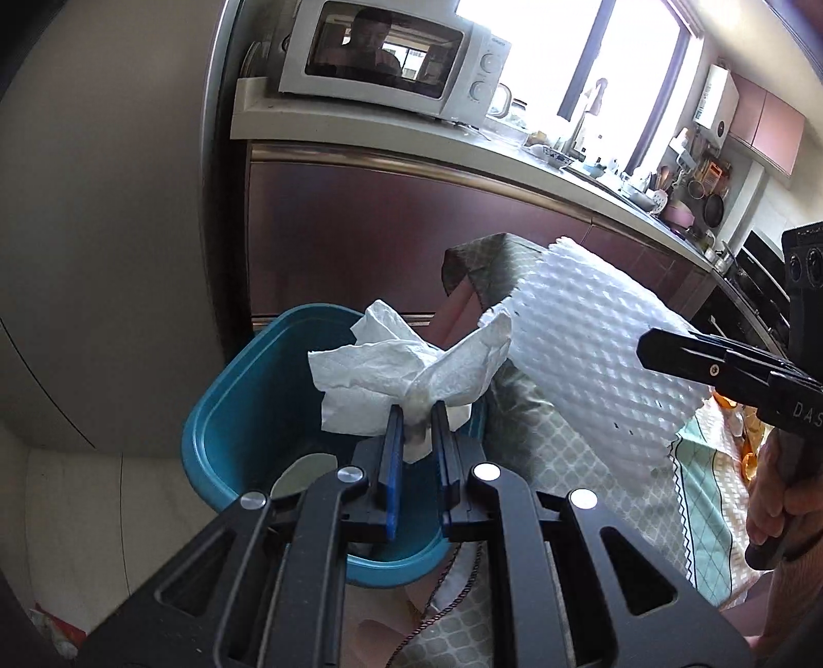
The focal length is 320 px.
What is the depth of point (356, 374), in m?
0.129
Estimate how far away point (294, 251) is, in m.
0.476
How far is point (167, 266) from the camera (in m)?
0.314
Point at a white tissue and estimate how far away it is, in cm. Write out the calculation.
Pixel: (390, 367)
Opposite edges: (312, 372), (485, 390)
Apparent size = sqrt((485 - 312)^2 + (390 - 372)^2) = 174 px
Physical size: about 7.4 cm
Distance from the camera = focal length * physical size / apparent size = 320 * 7.4 / 174 = 13.6 cm
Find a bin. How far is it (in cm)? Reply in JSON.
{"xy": [255, 421], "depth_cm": 24.7}
